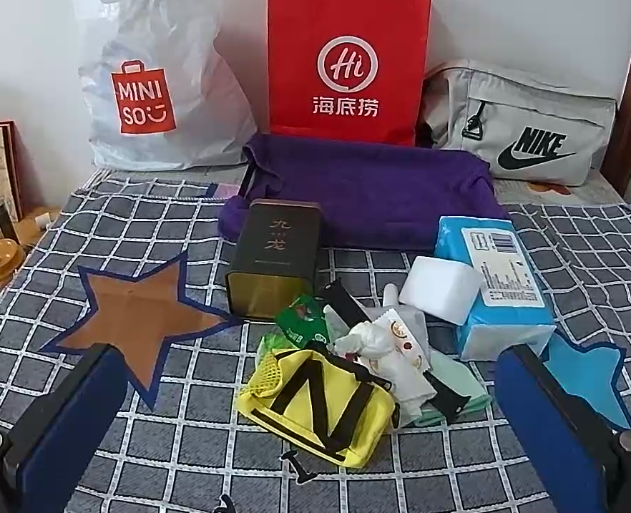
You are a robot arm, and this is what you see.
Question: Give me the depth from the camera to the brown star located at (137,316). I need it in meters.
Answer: ~0.407m

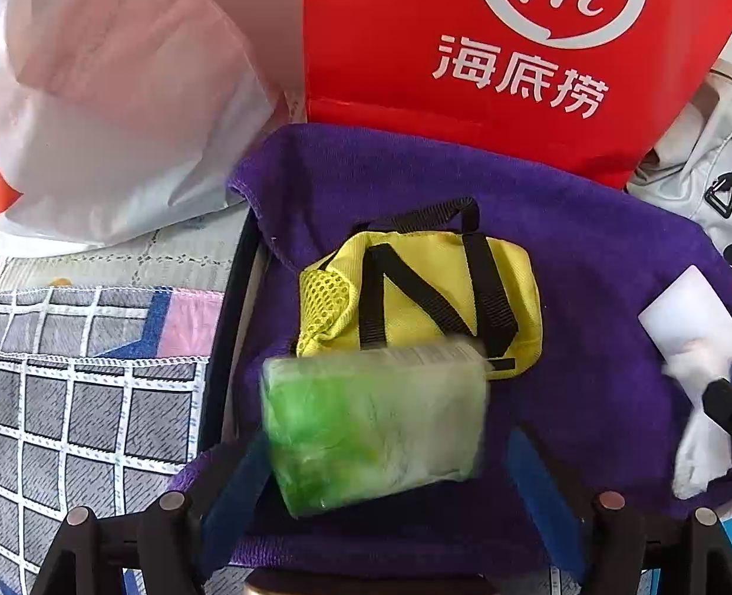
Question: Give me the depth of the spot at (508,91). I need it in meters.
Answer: ~0.159m

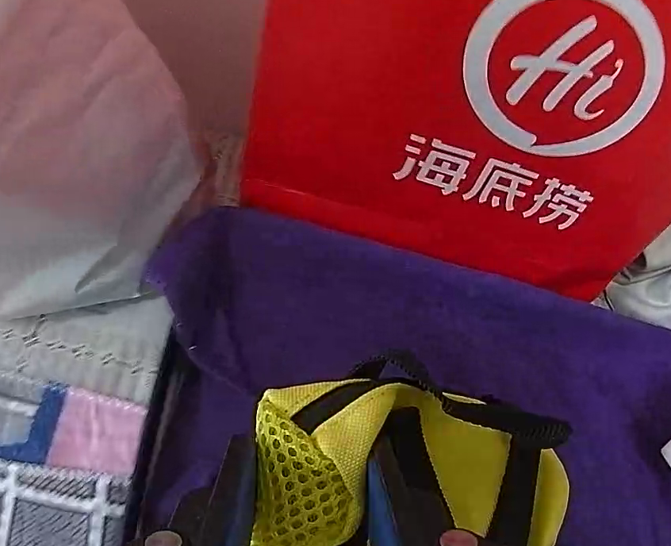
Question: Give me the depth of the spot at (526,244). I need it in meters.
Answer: ~0.240m

